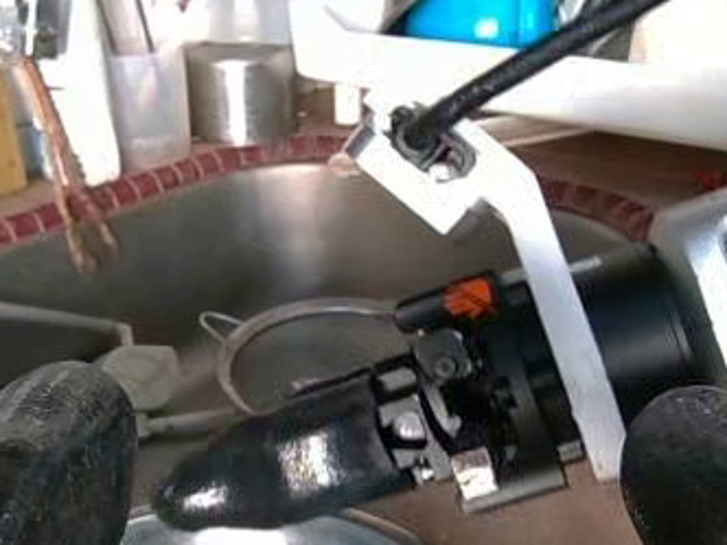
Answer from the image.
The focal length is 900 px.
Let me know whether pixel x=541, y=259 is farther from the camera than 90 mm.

yes

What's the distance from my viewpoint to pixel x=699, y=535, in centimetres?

8.6

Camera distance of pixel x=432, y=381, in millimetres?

210

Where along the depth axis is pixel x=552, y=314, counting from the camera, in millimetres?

212

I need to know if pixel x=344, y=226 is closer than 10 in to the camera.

no

